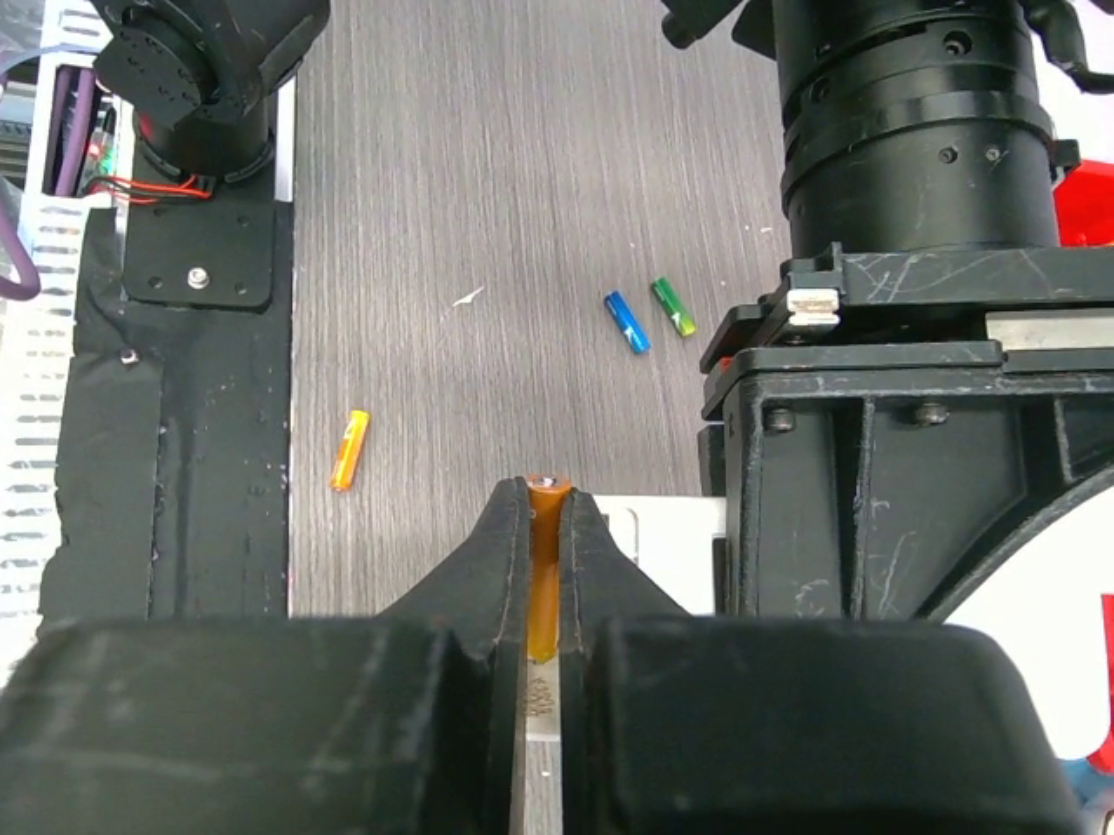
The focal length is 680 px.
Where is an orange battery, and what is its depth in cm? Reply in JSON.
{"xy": [357, 425], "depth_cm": 36.3}
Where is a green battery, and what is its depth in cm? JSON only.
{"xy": [671, 303], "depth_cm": 45.2}
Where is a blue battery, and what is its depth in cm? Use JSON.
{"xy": [617, 305], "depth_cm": 43.8}
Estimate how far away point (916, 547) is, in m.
0.14
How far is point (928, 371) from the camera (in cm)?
12.8
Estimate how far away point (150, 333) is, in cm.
34.3
